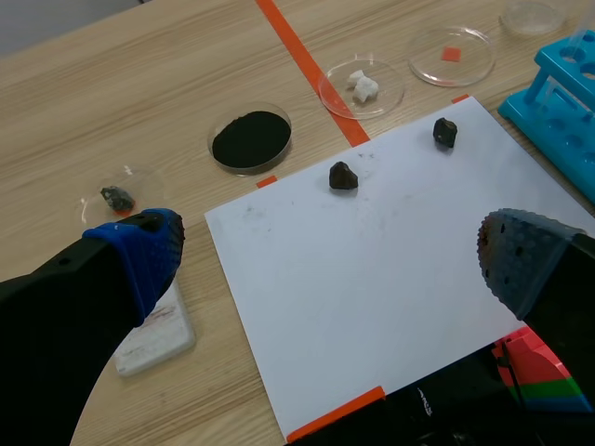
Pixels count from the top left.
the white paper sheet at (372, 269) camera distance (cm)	30.7
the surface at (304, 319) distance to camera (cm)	29.5
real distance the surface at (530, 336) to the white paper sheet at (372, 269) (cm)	12.0
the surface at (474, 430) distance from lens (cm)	24.4
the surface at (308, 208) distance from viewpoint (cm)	34.2
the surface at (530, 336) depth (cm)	23.4
